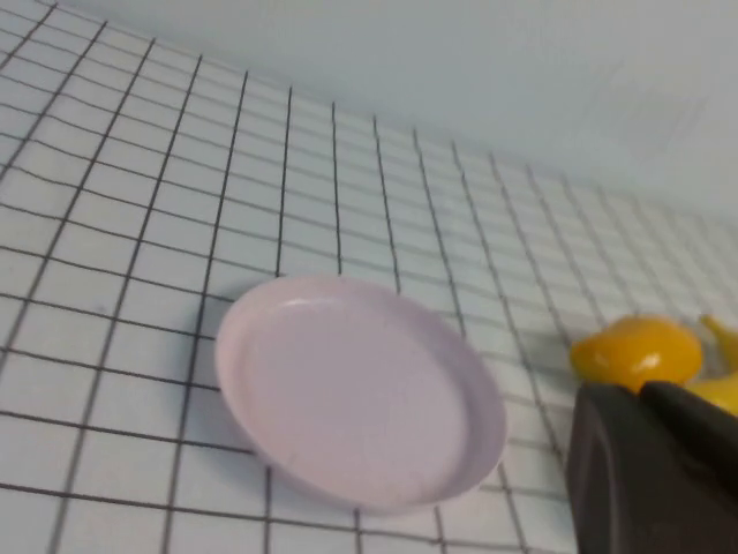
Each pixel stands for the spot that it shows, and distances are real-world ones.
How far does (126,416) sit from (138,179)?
0.707 feet

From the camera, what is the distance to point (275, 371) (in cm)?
42.0

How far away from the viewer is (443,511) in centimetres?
38.9

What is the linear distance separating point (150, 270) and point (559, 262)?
1.286 feet

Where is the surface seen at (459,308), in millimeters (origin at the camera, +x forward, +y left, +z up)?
(544, -74, -12)

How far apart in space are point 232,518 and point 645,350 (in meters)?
0.30

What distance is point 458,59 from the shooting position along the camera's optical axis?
705 mm

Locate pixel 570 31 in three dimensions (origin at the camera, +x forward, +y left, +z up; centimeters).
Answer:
(68.9, -20.0, 25.5)

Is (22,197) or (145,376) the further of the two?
(22,197)

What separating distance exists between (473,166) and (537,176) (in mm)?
88

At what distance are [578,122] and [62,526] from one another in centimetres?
64.2

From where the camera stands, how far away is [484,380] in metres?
0.46

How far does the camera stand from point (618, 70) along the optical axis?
71.8cm

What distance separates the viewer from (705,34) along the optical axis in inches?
27.30

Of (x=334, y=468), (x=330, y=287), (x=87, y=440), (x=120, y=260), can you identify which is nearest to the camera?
(x=87, y=440)

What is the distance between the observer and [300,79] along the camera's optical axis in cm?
71.5

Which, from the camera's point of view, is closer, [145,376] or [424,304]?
[145,376]

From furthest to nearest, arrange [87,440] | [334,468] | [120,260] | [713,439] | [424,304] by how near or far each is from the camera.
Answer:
[424,304] > [120,260] > [334,468] > [87,440] > [713,439]

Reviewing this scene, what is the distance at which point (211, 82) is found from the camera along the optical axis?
677 mm

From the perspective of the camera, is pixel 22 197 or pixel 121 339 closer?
pixel 121 339

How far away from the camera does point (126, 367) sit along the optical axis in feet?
1.26

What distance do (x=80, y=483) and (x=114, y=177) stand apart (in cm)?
25.2

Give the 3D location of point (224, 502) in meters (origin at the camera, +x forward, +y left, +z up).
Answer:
(0.347, 0.069, -0.104)
